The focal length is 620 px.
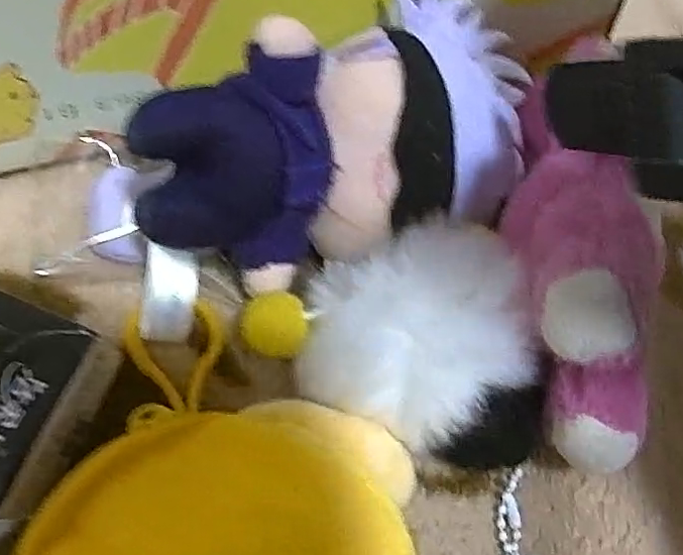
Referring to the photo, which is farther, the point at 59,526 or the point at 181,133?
the point at 181,133

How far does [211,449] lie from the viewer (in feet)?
0.369

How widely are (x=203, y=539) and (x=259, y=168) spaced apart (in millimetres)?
78

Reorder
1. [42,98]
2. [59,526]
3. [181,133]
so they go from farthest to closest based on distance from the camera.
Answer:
[42,98] > [181,133] > [59,526]

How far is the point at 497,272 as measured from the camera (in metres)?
0.131

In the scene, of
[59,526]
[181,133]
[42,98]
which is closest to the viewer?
[59,526]

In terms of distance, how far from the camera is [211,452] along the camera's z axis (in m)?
0.112

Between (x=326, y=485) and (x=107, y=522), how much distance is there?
0.138 feet

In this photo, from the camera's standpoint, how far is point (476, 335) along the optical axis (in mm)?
127

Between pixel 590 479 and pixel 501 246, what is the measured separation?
0.228ft

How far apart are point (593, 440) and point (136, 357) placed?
110mm

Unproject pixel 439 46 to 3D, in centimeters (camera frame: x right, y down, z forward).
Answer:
(2.7, -5.9, 15.0)

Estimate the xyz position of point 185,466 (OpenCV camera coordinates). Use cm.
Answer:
(-2.9, 3.5, 10.9)

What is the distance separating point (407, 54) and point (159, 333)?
90mm

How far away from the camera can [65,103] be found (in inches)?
6.20

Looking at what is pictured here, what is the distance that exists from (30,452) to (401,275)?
87 mm

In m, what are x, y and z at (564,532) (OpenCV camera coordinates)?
(0.062, 0.063, 0.147)

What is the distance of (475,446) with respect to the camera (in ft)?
0.452

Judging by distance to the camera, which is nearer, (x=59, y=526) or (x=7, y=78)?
(x=59, y=526)

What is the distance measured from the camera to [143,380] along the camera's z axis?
0.479 ft

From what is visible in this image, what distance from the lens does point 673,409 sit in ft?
0.567

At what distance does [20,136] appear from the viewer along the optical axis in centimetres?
16.1

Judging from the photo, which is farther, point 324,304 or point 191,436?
point 324,304
